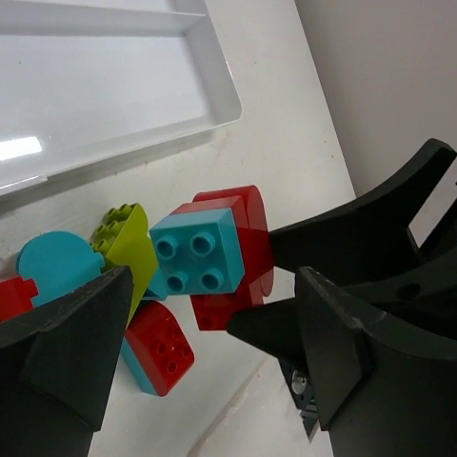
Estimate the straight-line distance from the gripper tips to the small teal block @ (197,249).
Looks like 0.013 m.

